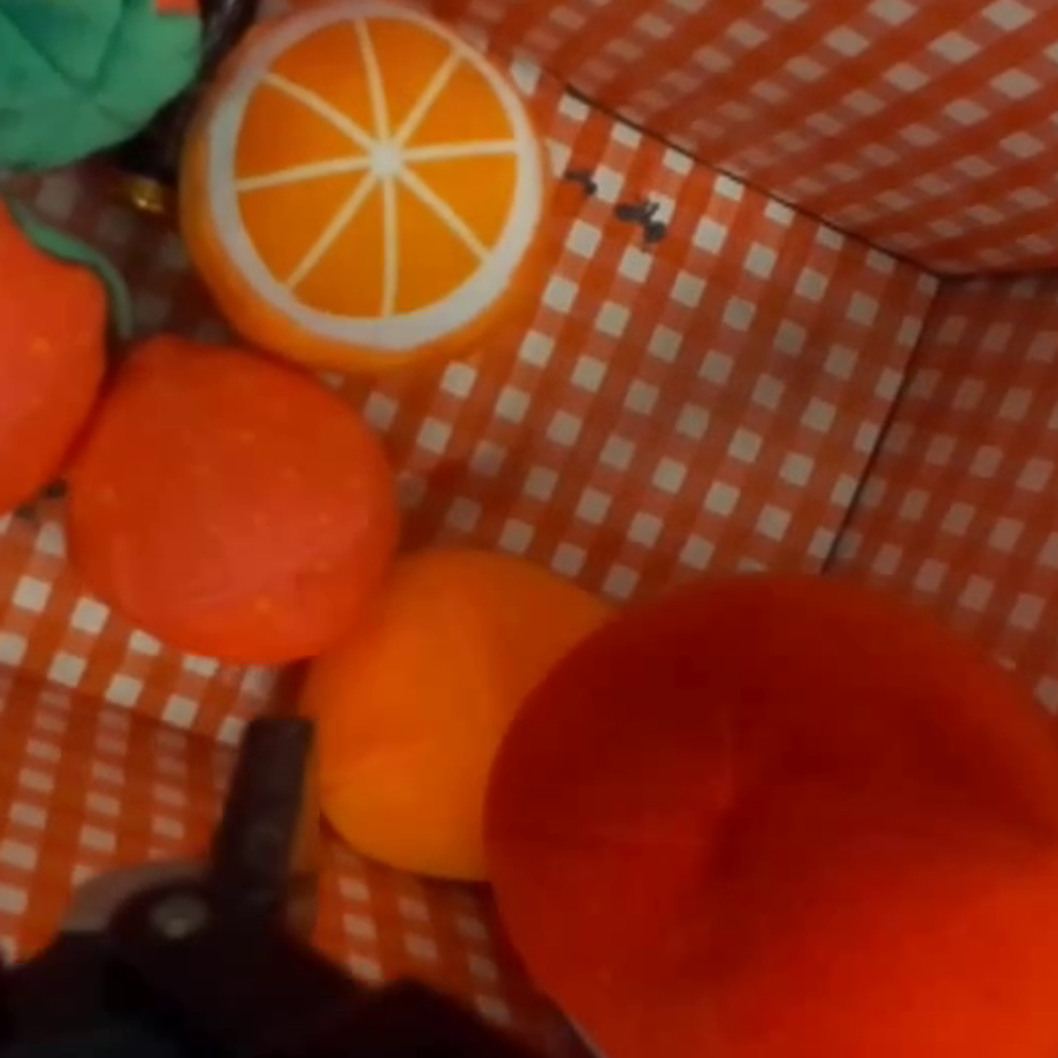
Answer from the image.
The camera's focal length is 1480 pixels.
Across, is the orange slice located at (367, 177) bigger than 10 cm? Return a boolean.
Answer:
False
Straight-line distance, the orange ball located at (411, 698) to the orange slice located at (367, 177)?
Answer:
7.8 cm
How far is the orange ball located at (411, 698) from where the picture was taken?
Answer:
22.8 cm
Camera distance of the orange slice located at (367, 177)?
Answer:
20.7 cm
How far does the camera sit from the red-checked rectangular basket located at (1014, 359)?
Answer:
25.2 cm
